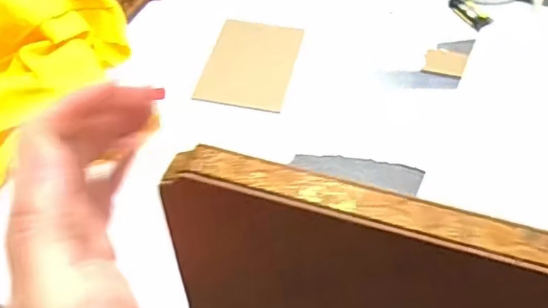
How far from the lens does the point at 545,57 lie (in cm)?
57.4

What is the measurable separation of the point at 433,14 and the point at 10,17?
0.457 metres

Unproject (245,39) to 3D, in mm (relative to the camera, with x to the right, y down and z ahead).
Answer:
(-32, -127, 604)

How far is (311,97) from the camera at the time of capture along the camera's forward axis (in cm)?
56.7

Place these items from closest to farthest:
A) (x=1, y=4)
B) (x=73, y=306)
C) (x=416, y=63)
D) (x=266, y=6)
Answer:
(x=73, y=306) < (x=1, y=4) < (x=416, y=63) < (x=266, y=6)

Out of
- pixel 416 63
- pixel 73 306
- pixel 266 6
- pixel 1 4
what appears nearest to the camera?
pixel 73 306

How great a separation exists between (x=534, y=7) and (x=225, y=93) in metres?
0.378

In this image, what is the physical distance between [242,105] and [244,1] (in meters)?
0.179

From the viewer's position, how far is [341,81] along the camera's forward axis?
22.85 inches

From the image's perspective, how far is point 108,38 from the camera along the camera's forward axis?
59.3 centimetres

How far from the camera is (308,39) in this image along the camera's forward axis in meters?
0.615

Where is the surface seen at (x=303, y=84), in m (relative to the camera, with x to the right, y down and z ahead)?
(0.031, -0.074, 0.577)

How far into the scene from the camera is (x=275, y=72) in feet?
1.916

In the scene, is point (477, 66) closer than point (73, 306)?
No

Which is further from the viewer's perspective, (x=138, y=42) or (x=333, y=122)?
(x=138, y=42)

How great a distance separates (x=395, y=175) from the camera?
0.498 meters

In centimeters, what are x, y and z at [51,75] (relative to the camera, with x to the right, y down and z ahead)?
(-22.0, -7.8, 53.9)

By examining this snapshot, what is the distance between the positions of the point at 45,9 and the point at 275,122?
25.9 centimetres

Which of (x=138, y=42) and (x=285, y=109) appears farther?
(x=138, y=42)

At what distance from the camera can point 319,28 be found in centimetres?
62.9

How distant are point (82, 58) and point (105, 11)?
0.227 ft

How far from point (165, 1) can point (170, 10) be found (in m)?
0.019

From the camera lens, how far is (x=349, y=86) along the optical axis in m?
0.577
